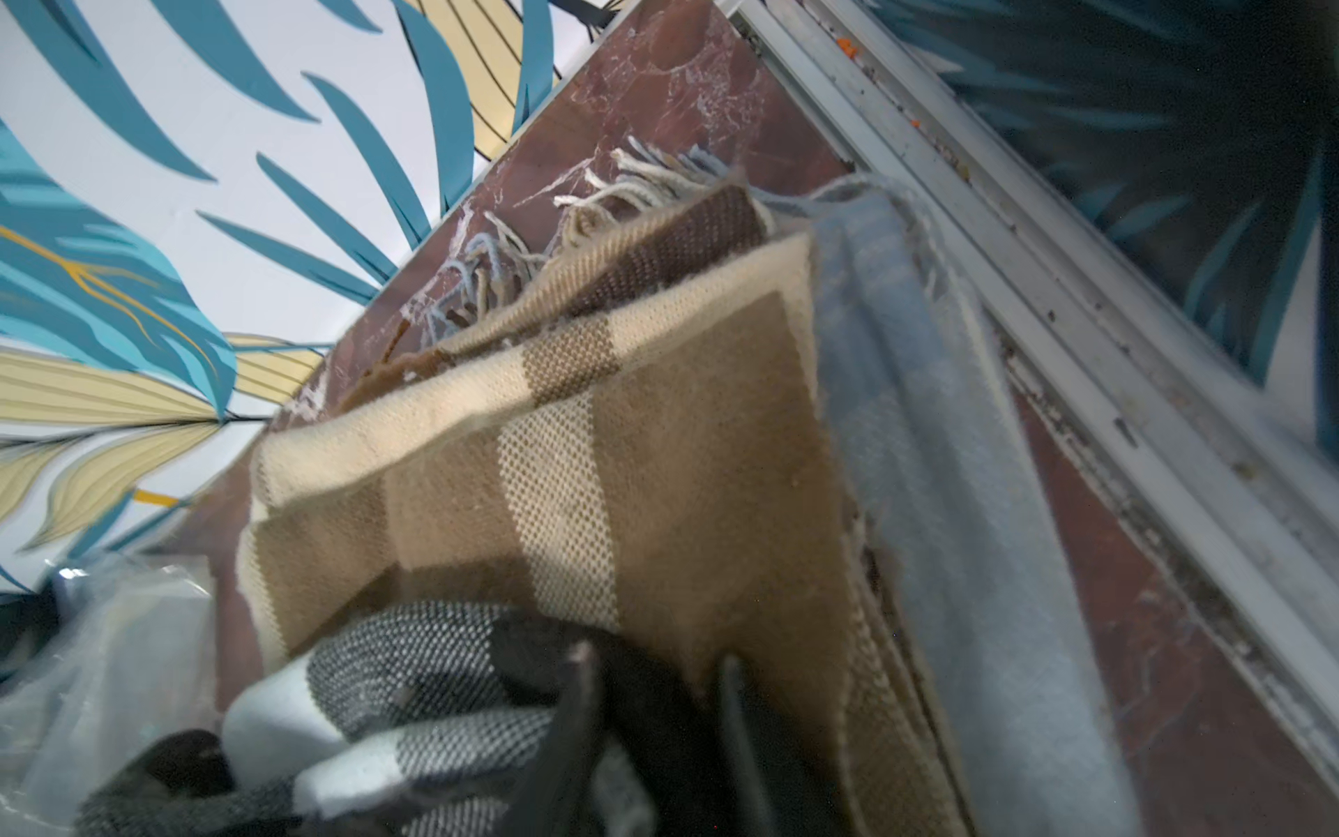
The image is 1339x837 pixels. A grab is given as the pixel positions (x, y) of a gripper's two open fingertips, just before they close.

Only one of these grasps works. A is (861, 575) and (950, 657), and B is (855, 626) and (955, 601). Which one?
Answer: B

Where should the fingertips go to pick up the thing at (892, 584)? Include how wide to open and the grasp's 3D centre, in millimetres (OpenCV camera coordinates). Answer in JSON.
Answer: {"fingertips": [[839, 667], [1007, 621]], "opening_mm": 41, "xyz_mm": [65, 55, 118]}

